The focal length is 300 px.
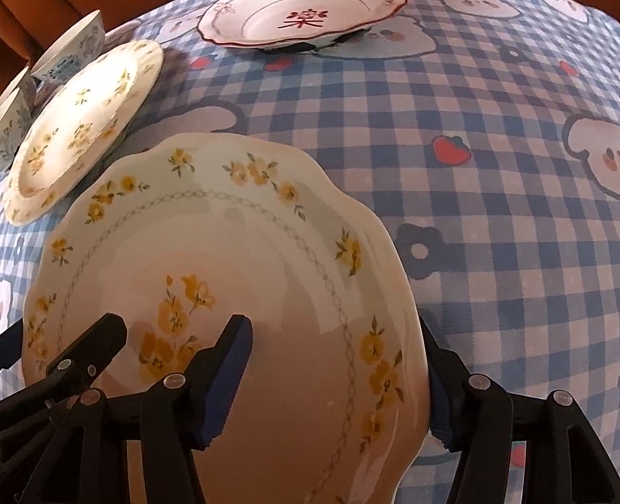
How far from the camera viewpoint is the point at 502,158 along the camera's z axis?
0.142m

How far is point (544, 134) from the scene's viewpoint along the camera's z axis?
142 mm

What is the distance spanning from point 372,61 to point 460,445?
22.5 cm

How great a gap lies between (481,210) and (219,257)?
0.428 ft

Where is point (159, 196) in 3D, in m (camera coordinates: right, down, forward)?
(-0.079, -0.028, 0.142)

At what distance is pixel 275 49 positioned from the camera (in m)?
0.197

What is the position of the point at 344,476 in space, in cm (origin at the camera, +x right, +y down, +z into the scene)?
(1.1, 8.3, 8.8)

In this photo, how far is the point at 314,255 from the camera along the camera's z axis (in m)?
0.117

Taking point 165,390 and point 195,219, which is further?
point 195,219

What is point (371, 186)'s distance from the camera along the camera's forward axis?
14.8 cm

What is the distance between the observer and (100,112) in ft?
0.692

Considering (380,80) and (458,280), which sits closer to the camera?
(458,280)

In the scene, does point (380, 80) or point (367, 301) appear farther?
point (380, 80)

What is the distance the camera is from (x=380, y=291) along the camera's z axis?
0.314 feet

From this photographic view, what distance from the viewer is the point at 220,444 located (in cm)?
11.2

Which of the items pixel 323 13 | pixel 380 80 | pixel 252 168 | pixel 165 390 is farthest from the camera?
pixel 323 13

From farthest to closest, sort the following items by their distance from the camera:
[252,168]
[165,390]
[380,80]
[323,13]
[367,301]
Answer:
1. [323,13]
2. [380,80]
3. [252,168]
4. [367,301]
5. [165,390]

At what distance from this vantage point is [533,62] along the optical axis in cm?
16.7

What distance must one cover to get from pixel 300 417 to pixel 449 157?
0.148 meters

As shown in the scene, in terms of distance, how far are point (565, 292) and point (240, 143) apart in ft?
0.572

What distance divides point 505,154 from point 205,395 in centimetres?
18.4

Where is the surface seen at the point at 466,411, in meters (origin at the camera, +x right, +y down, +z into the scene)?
(0.041, 0.043, 0.064)

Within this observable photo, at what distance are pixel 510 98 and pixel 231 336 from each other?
0.724ft
